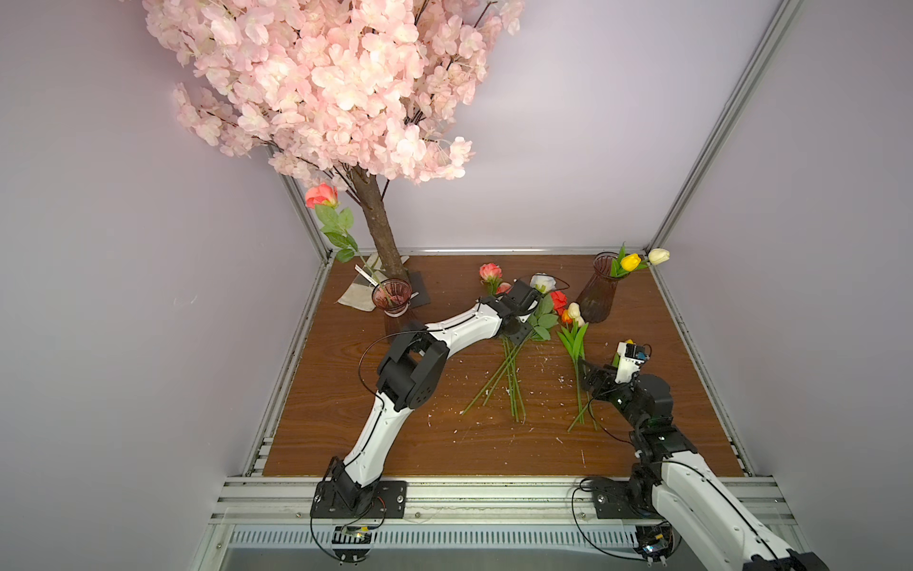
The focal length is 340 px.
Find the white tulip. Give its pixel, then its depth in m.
(657, 256), 0.821 m
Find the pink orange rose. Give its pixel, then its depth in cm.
(335, 222), 78.7 cm
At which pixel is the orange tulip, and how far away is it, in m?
(566, 316), 1.016 m
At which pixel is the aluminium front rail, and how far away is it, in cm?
(542, 500), 76.0 cm
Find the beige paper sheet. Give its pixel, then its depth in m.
(356, 293), 1.120 m
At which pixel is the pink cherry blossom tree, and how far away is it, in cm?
(363, 120), 52.5 cm
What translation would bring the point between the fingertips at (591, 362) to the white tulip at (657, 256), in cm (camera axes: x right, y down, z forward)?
14.4, -26.2, -3.7
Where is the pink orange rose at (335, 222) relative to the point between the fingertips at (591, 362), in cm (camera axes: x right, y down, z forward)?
-60.9, -33.6, -7.1
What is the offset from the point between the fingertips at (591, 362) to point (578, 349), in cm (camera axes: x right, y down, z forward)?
-0.1, -1.3, 9.6
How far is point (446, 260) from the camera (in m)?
1.220
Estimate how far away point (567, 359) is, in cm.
96.9
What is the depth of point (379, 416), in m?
0.602
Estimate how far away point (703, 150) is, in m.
0.955
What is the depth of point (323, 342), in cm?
101.1
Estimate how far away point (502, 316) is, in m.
0.713
